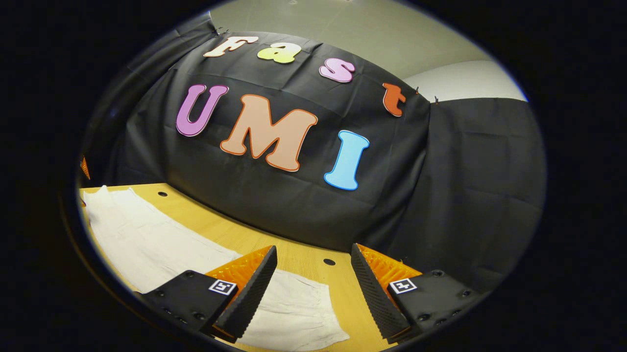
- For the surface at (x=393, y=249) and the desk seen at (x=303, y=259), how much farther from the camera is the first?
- 0.201 m
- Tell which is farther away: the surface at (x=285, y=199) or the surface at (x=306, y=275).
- the surface at (x=285, y=199)
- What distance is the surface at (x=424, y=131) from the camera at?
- 0.779 m
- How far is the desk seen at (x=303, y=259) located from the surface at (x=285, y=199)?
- 0.275 m
